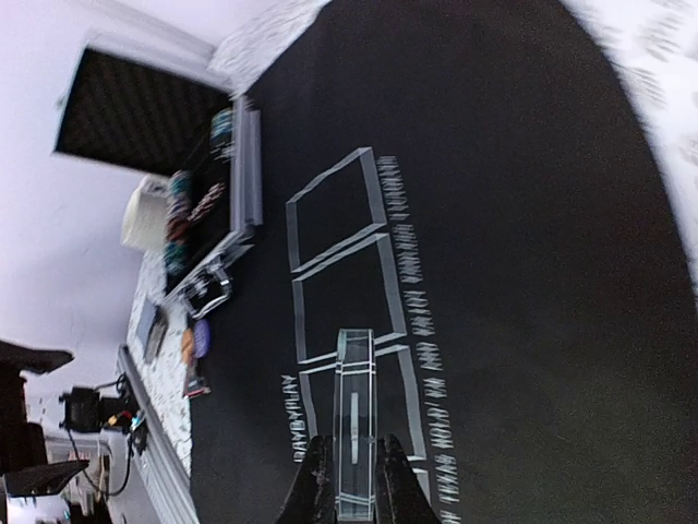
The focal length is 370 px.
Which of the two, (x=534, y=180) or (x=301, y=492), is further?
(x=534, y=180)

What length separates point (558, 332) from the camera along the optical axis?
15.7 cm

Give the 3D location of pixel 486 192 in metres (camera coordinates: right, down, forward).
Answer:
(0.078, -0.038, 0.201)

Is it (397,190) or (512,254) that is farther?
(397,190)

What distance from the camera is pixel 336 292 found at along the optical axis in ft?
0.892

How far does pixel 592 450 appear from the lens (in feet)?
0.424

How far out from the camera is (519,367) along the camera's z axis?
0.550 feet

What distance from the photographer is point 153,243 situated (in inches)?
20.59

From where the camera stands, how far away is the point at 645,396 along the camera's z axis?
0.119m

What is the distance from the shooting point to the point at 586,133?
16.2cm

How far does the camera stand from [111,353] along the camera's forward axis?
0.753 metres

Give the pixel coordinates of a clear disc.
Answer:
[351, 409]

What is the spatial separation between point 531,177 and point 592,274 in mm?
63

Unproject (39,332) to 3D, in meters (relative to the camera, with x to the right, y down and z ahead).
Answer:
(-0.704, 0.164, 0.625)

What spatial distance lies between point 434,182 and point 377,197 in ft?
0.155

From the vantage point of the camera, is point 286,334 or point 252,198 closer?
point 286,334

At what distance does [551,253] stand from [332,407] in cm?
17.7

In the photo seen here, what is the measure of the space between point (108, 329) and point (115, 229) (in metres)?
0.237
